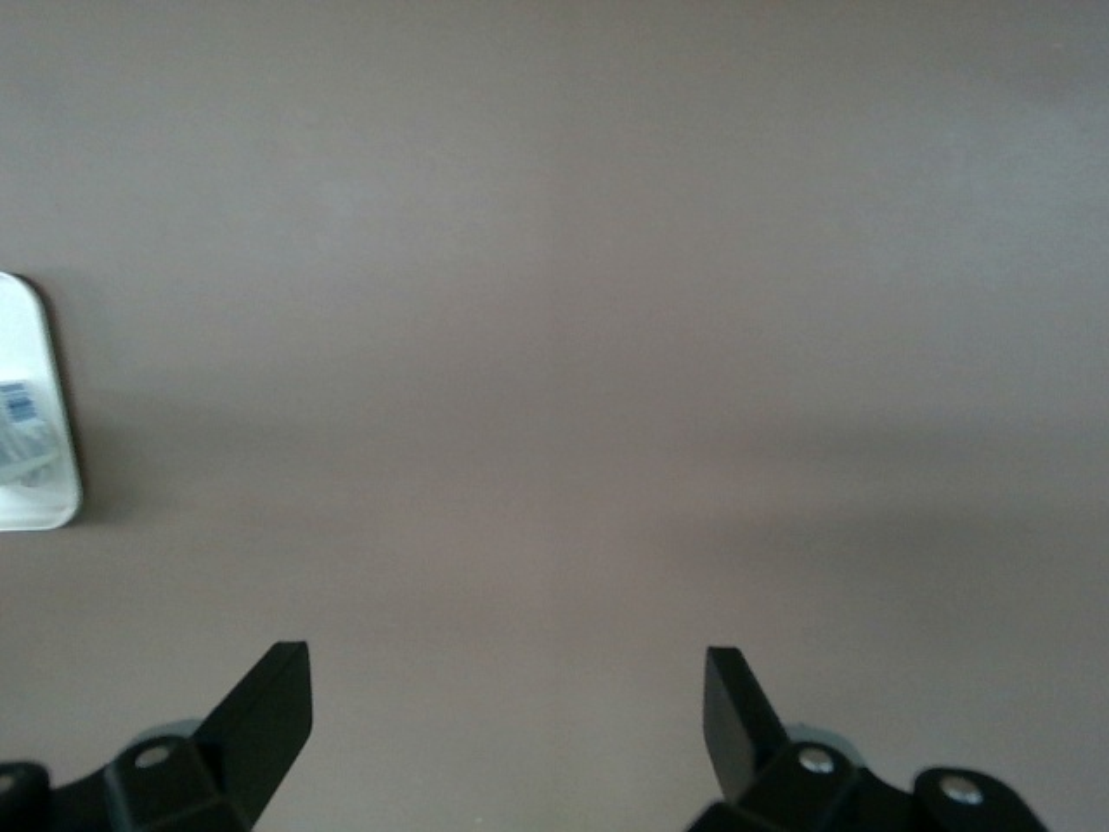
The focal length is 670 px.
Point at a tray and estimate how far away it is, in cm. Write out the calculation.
Location: (45, 494)
Endpoints: (41, 297), (41, 529)
Size in pixels = 529 - 297 = 232 px
Actual size: about 20.1 cm
Distance = focal length * actual size / size in pixels = 670 * 20.1 / 232 = 58.0 cm
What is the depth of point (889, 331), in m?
0.514
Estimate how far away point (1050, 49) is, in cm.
46.9
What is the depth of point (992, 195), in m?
0.490
